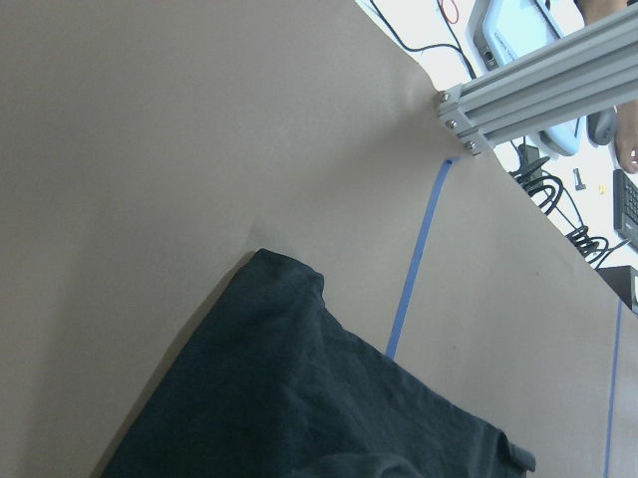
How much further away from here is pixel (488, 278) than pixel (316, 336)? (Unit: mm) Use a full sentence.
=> Along the optical axis, pixel (488, 278) is offset behind pixel (316, 336) by 166 mm.
